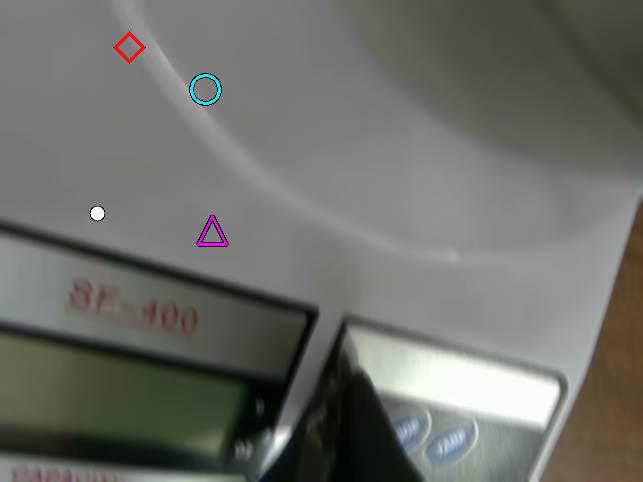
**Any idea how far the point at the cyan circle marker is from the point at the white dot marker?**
3 centimeters or so.

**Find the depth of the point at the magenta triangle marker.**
Roughly 9 centimeters from the viewpoint.

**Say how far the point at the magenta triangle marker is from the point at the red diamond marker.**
Around 4 centimeters, point to point.

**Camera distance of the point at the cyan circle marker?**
8 centimeters from the camera.

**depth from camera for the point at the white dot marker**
The depth is 8 centimeters.

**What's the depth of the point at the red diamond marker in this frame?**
Around 8 centimeters.

